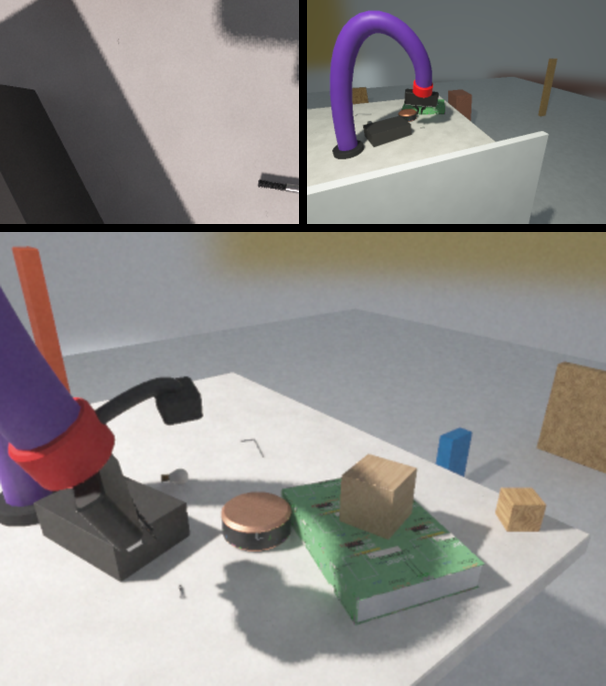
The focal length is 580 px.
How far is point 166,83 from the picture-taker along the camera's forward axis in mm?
209

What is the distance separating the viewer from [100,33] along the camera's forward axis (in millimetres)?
216

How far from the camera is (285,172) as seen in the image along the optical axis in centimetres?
19.6

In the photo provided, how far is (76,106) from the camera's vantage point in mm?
218

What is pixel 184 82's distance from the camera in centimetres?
20.7
